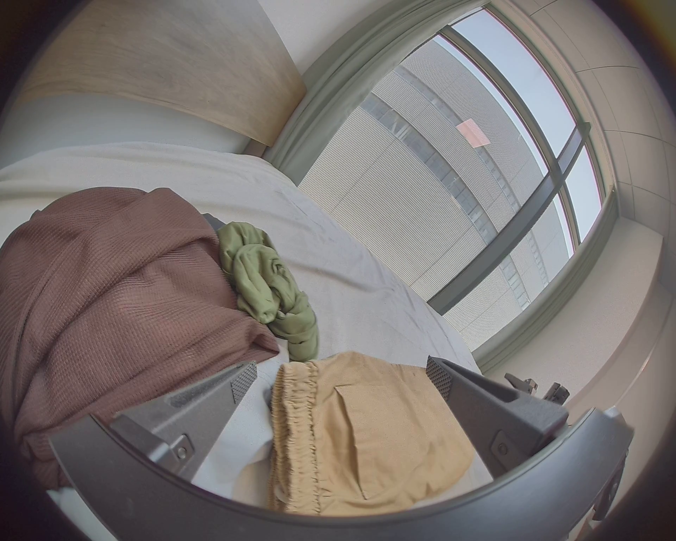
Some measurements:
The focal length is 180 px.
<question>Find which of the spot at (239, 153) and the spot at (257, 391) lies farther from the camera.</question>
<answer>the spot at (239, 153)</answer>
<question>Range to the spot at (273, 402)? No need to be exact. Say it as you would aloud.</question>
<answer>twelve centimetres</answer>
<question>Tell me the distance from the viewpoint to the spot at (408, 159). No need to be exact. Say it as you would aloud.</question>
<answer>one hundred centimetres</answer>
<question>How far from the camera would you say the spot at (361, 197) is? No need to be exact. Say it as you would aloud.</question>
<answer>one hundred eleven centimetres</answer>
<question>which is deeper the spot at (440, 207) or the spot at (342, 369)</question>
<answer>the spot at (440, 207)</answer>
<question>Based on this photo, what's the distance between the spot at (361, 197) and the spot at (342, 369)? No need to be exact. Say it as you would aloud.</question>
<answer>one hundred nine centimetres</answer>
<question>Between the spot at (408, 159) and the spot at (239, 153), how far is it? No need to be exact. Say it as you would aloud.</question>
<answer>ninety-nine centimetres</answer>
